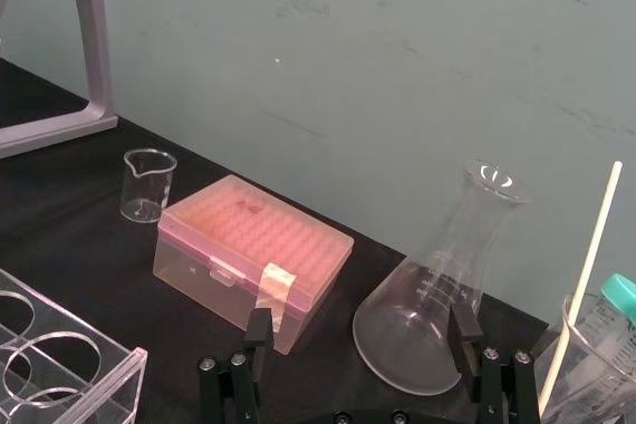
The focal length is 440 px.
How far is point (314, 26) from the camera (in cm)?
65.1
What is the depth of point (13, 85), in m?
0.474
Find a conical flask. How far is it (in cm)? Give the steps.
Location: (420, 317)
Endpoints: (392, 386), (475, 163)
Apparent size = sqrt((475 - 392)**2 + (386 - 163)**2) = 238 px
True size ~ 15.4 cm
Distance = focal length * true size / apparent size = 440 * 15.4 / 238 = 28.5 cm
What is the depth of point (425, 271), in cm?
27.7
